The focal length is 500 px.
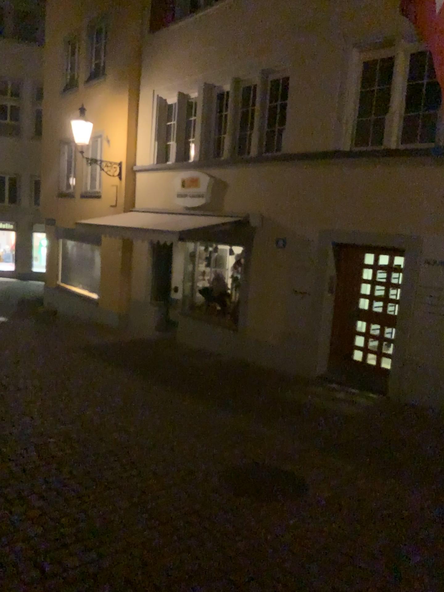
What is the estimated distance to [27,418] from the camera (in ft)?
16.4

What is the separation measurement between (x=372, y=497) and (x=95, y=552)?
2139mm

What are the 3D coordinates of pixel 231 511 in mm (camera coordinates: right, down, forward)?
(70, 1534, 3438)

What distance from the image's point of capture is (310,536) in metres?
3.19

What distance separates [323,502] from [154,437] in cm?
176

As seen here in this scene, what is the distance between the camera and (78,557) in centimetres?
278

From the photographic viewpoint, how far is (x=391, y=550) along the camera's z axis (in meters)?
3.12

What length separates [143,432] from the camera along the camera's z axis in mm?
4852

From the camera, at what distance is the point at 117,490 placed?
361 centimetres

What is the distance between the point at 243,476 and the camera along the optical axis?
403 centimetres

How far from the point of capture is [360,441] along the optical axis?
5.00 m

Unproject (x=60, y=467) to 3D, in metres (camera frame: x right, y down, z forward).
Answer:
(-1.27, 1.40, 3.92)

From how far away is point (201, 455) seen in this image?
4.39 metres

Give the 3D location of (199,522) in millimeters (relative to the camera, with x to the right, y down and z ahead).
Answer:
(-145, 1525, 3250)
